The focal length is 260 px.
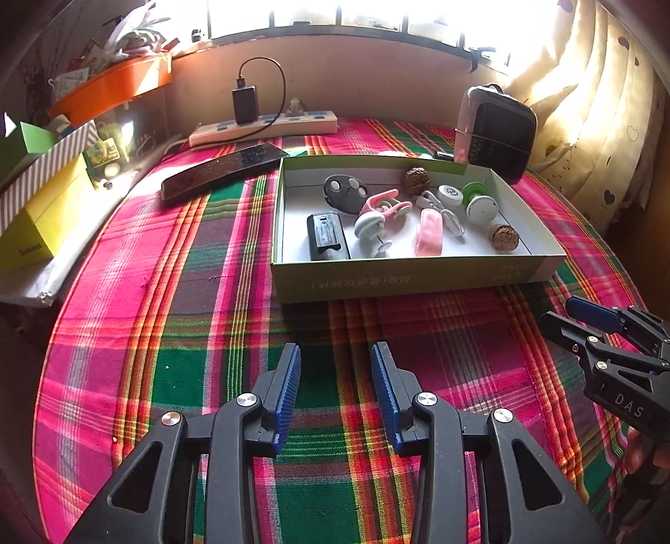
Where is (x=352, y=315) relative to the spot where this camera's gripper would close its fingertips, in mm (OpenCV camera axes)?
(11, -16, 29)

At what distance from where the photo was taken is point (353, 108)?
1.547 ft

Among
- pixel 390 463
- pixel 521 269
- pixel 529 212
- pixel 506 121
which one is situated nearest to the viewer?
pixel 390 463

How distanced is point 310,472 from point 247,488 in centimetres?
7.1

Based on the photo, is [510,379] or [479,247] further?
[479,247]

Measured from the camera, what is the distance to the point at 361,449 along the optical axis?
0.110m

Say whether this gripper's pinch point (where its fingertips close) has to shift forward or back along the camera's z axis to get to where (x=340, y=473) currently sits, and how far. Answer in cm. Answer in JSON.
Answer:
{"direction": "back", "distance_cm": 2.9}

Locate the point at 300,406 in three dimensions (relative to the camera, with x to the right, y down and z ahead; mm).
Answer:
(-18, 63, 123)

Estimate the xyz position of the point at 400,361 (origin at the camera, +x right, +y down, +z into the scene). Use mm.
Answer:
(38, 44, 141)

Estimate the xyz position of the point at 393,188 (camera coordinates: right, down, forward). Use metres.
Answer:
(0.062, -0.103, 0.256)

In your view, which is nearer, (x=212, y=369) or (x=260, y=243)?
(x=212, y=369)

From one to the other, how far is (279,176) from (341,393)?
0.560 ft

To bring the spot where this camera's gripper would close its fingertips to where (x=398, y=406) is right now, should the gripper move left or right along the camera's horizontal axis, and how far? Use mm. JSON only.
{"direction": "right", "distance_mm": 21}

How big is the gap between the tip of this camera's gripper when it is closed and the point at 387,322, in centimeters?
4.4

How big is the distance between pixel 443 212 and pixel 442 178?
0.071 meters

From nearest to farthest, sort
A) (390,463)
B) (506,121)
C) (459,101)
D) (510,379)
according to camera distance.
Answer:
1. (390,463)
2. (510,379)
3. (506,121)
4. (459,101)

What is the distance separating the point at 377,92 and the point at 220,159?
15.16 inches

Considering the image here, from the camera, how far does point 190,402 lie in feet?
0.388

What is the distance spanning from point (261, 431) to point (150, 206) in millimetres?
294

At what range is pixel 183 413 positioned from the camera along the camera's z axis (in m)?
0.113

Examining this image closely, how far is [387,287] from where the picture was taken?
15.8cm

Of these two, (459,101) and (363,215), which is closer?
(363,215)

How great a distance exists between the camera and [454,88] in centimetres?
41.7

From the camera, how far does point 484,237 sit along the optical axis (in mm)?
216

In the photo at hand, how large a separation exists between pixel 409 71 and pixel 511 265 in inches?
20.09

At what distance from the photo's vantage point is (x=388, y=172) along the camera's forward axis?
0.811 ft

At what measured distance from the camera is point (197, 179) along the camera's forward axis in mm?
252
